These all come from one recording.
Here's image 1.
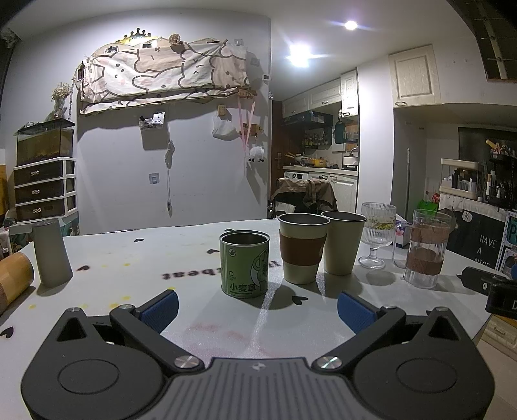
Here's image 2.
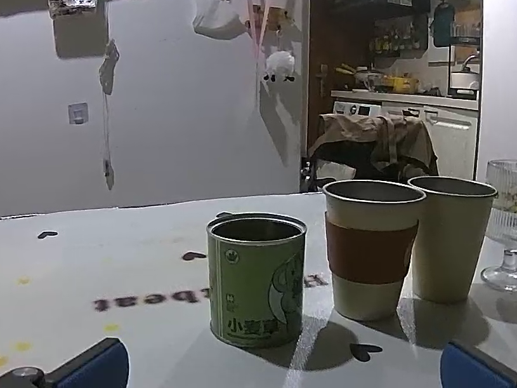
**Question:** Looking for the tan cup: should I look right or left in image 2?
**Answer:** right

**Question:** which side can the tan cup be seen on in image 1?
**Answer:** right

